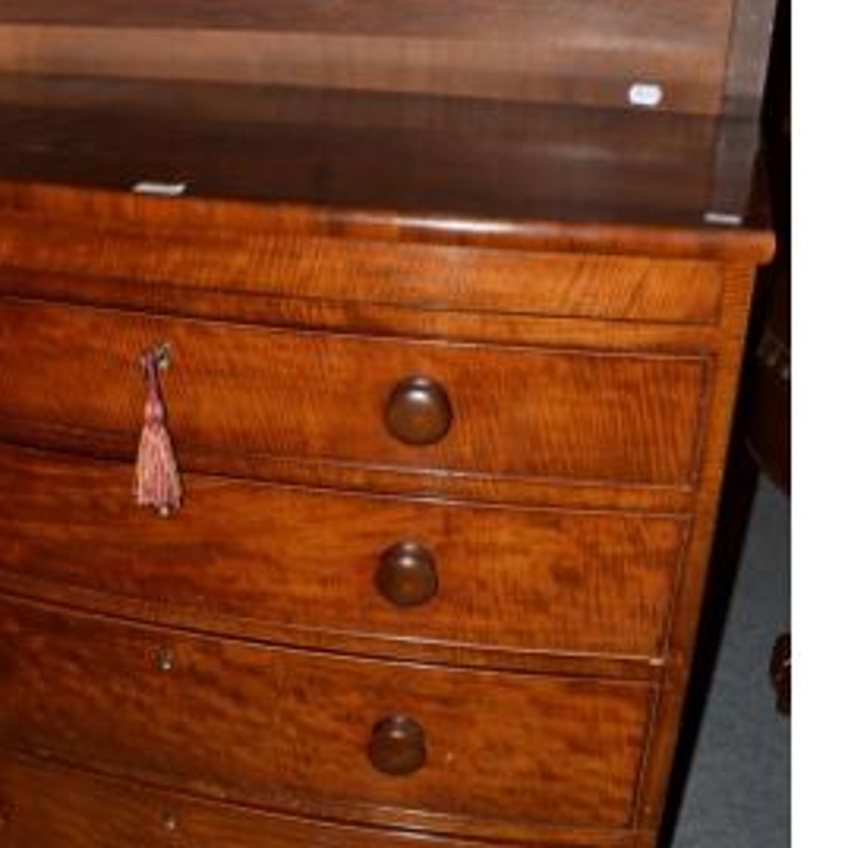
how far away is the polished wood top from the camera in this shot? ~7.1 feet.
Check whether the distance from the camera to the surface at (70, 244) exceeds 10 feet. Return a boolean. False
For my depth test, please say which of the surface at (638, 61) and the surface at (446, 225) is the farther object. The surface at (638, 61).
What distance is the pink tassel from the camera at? ~7.1 feet.
